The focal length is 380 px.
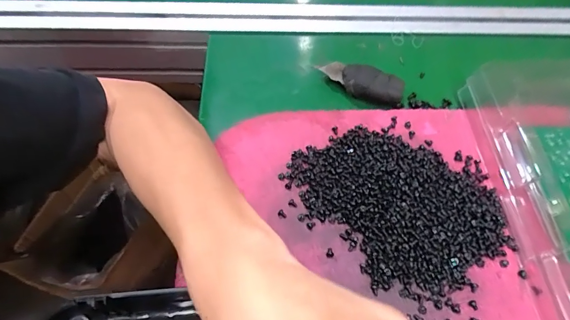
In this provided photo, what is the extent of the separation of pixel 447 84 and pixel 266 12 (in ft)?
0.630

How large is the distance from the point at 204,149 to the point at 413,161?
0.156 meters

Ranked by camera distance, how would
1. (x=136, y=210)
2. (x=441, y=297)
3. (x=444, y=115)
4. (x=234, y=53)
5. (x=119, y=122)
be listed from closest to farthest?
(x=441, y=297) → (x=119, y=122) → (x=444, y=115) → (x=234, y=53) → (x=136, y=210)

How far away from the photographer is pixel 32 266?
0.795 metres

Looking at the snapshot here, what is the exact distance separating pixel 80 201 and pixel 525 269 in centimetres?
97.6

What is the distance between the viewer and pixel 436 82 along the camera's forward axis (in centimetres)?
35.6

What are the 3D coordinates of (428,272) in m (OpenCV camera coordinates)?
(0.098, 0.077, 0.257)

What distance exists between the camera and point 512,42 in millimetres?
380

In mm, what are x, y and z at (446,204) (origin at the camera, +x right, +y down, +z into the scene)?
(115, 32, 269)

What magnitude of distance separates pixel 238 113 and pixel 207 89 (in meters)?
0.038

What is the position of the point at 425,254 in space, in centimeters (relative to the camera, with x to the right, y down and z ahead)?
(9.6, 6.5, 25.9)

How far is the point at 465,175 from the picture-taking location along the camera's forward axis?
0.293 m

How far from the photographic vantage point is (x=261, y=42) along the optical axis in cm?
37.0

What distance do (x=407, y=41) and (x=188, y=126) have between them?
0.225 metres

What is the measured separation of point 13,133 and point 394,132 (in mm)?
277

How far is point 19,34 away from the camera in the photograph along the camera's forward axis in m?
0.381

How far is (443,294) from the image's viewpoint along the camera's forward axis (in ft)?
0.831

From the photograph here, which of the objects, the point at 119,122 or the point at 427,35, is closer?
the point at 119,122

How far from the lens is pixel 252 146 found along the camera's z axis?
30.1 centimetres

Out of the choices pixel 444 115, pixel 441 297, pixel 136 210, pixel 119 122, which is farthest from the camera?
pixel 136 210

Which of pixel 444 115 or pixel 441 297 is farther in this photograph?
pixel 444 115

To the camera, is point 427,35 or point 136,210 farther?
point 136,210

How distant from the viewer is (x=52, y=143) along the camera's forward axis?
270 mm
